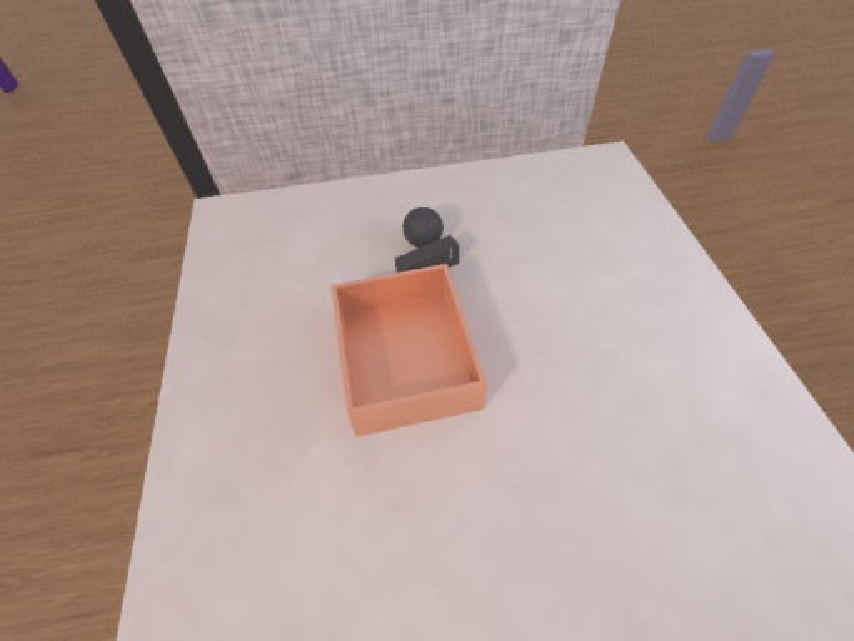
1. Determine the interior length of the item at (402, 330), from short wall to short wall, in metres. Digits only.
0.160
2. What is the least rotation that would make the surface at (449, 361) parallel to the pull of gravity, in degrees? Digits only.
90
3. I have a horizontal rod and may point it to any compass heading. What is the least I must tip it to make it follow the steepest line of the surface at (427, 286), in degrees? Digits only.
90
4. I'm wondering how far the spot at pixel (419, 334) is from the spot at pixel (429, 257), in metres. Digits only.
0.105
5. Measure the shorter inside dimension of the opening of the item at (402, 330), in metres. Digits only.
0.130
